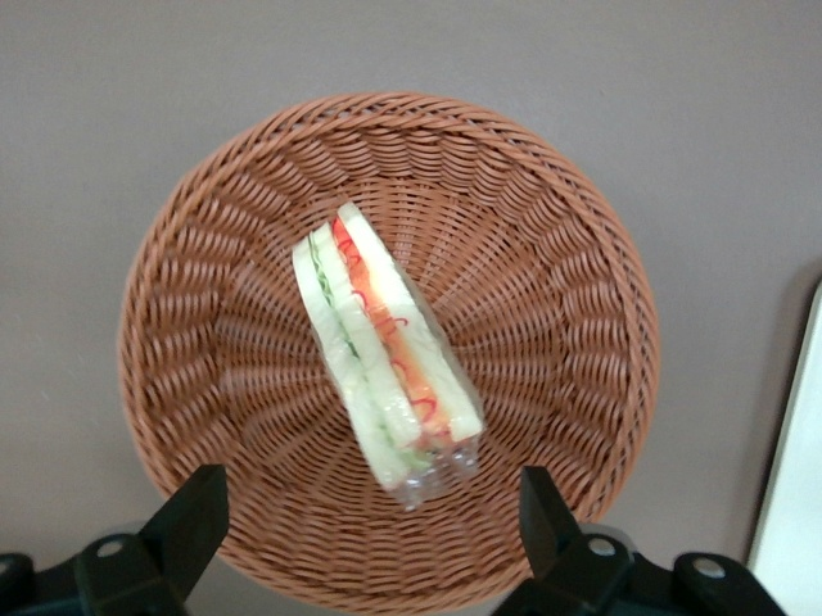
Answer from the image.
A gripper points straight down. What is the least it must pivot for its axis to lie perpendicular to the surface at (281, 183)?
64°.
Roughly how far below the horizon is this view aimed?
82°.
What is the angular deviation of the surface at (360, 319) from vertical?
49°.
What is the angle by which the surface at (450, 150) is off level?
63°.
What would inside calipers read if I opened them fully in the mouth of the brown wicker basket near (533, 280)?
10.6 inches.
